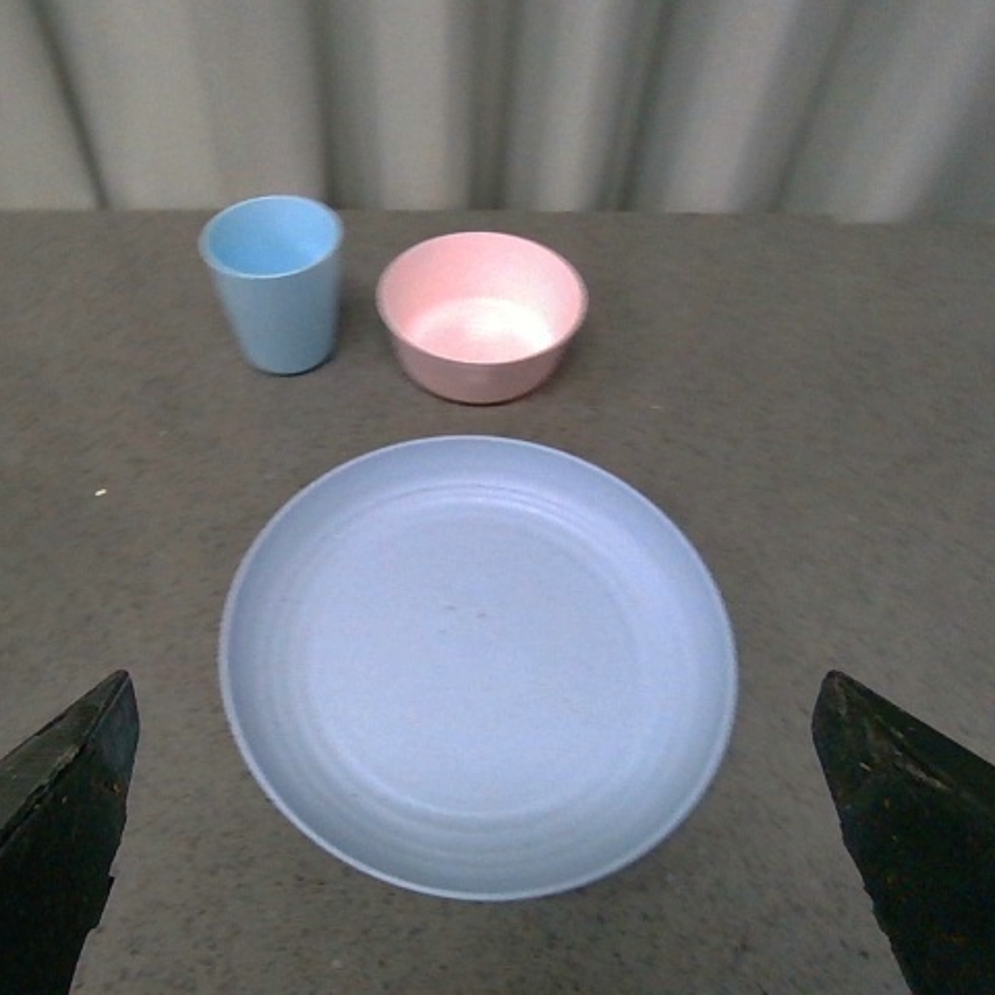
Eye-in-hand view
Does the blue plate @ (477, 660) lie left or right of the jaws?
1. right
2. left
1
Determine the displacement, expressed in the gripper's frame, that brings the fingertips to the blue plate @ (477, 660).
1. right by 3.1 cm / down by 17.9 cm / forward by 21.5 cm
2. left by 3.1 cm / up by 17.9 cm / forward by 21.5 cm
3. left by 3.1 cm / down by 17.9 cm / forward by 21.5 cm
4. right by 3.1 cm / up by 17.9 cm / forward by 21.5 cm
1
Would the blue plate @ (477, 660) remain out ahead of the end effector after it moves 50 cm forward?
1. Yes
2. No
2
